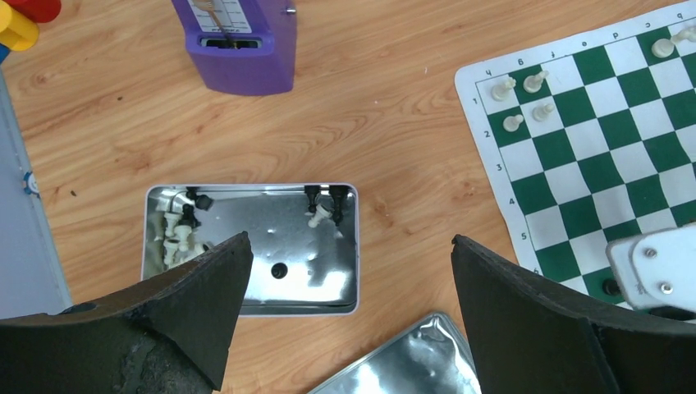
What's the z-distance of point 297,188 from the camera? Report lengths in cm. I'd say 35.5 cm.
Determine the distance from point 315,332 to point 429,197. Report lengths in cm. Roughly 17.6 cm.
What's the distance to point 429,197 from the camera position? Report lengths in cm. 36.3 cm or so.
Estimate the true distance between point 621,225 and point 131,64. Report lengths in cm. My estimate is 54.1 cm.
